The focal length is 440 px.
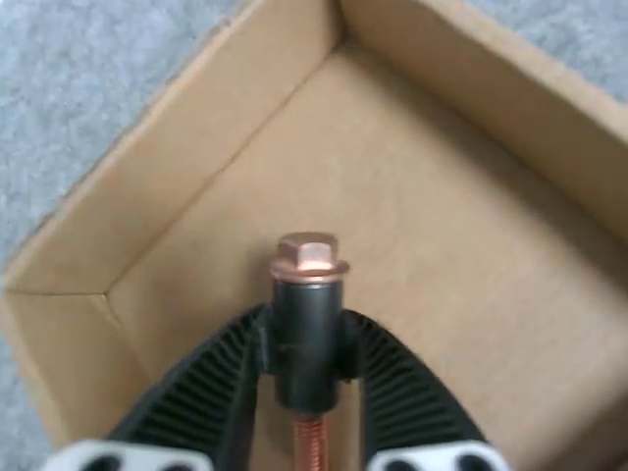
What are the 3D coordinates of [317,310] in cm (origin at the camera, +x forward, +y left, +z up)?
(10.9, 0.2, -1.9)

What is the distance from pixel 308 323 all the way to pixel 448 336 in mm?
49

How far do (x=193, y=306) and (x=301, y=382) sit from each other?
71mm

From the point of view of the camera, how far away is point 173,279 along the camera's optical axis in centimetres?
17.2

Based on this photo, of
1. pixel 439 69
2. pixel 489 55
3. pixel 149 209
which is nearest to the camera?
pixel 489 55

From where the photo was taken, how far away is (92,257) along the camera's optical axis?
157 millimetres

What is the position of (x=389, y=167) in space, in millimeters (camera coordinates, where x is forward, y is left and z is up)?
(152, -22, 24)

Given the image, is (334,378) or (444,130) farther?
(444,130)

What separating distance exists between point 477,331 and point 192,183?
109 mm

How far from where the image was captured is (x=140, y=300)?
0.575ft

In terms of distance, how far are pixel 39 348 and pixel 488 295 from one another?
138 mm

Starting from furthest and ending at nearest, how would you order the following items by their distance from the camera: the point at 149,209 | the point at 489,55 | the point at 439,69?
the point at 149,209
the point at 439,69
the point at 489,55

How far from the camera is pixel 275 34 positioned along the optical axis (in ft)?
0.46

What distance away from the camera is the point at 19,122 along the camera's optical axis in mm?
225

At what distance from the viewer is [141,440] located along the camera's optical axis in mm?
74

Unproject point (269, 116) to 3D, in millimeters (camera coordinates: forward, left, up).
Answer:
(164, 21, 44)

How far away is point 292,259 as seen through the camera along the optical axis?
111 mm

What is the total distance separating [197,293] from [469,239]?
0.10 meters

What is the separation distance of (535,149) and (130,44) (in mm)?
184

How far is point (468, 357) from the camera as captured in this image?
131 mm

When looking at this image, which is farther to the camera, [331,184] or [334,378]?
[331,184]

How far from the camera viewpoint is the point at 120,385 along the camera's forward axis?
150mm

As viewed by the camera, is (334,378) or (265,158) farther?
(265,158)
